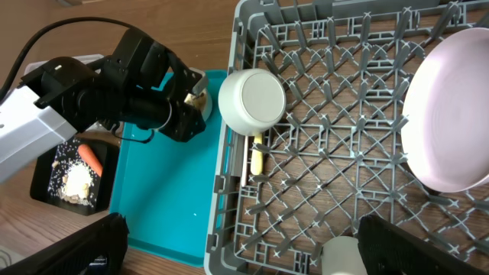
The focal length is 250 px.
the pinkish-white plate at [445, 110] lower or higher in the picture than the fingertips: higher
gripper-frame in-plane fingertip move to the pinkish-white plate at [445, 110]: right by 25.3 cm, then down by 2.7 cm
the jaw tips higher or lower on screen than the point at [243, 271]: higher
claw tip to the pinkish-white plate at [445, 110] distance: 33.8 cm
